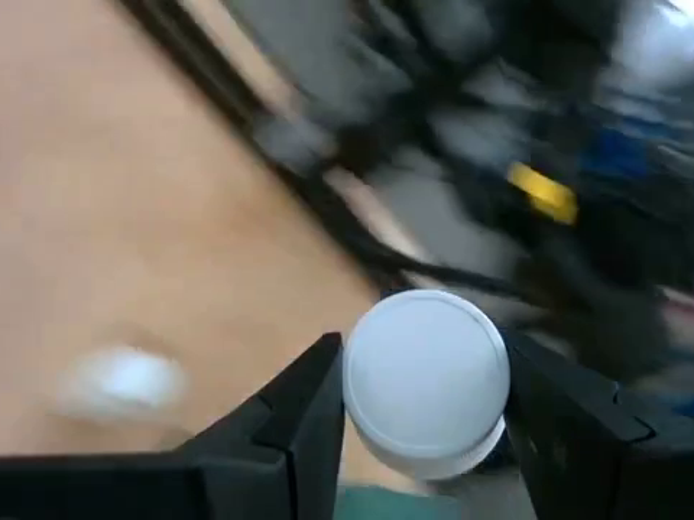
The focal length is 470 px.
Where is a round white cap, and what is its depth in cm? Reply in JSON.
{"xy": [424, 354], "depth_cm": 9.8}
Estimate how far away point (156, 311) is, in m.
0.416
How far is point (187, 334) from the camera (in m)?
0.431
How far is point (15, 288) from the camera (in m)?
0.335
